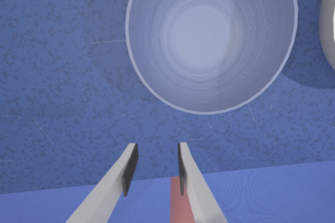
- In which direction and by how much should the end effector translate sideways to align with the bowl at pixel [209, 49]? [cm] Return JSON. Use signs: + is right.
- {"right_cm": 6.1}
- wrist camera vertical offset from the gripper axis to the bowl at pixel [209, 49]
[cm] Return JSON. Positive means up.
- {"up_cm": 7.9}
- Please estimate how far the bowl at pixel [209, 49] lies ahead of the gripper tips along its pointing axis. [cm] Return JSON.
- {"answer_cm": 12.1}
